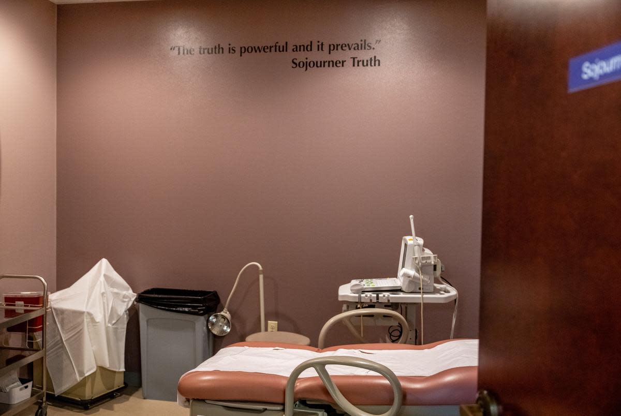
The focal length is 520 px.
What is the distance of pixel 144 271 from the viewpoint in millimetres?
3604

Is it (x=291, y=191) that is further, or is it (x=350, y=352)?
(x=291, y=191)

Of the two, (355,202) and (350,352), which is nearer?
(350,352)

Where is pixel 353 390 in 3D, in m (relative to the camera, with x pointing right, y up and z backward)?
(0.15, -0.63, -1.78)

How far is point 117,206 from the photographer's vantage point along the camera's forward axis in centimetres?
362

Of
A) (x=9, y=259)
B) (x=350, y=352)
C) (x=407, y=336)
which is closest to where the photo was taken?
(x=350, y=352)

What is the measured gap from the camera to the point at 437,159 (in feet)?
10.8

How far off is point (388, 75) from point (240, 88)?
977 millimetres

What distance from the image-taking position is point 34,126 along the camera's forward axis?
3.45 m

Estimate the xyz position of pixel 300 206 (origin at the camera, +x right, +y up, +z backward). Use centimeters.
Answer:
(-6, 1, -343)

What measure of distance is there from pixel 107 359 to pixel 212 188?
125 cm

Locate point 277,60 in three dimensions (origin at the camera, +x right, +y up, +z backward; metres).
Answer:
(-0.22, 0.98, -3.42)

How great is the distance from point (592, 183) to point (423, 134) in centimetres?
282

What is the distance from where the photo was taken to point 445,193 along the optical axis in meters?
3.29

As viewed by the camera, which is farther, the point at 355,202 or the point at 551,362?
the point at 355,202

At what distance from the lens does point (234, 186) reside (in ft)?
11.5

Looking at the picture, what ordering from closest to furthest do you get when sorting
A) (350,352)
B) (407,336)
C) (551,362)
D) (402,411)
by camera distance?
1. (551,362)
2. (402,411)
3. (350,352)
4. (407,336)

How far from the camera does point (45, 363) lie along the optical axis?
9.45 ft

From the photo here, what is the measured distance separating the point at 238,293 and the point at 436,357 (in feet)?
5.72

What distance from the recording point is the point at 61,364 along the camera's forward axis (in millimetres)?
3078

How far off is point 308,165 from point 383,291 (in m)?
1.01

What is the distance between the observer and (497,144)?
0.76 metres

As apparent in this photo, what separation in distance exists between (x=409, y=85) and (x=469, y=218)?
0.93 meters
